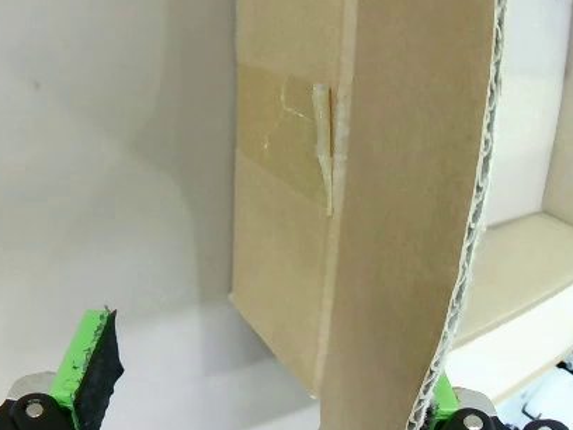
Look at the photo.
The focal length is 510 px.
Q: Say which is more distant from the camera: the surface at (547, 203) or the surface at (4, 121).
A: surface at (547, 203)
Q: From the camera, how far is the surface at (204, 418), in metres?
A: 0.349
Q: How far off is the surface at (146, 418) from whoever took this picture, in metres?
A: 0.321
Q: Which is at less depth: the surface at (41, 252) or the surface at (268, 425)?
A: surface at (41, 252)
